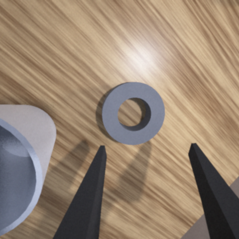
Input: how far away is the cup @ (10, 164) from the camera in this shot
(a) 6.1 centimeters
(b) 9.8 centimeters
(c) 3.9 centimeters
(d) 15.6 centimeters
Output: d
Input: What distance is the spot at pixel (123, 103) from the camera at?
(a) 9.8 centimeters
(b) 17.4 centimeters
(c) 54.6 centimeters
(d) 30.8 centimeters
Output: b
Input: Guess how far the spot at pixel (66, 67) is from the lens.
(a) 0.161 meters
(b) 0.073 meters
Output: a
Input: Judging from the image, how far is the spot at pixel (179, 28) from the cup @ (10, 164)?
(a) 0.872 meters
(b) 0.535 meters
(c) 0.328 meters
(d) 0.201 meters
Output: d
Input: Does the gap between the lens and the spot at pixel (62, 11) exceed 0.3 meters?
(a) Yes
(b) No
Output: b
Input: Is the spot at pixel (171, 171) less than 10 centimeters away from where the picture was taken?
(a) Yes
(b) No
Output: b
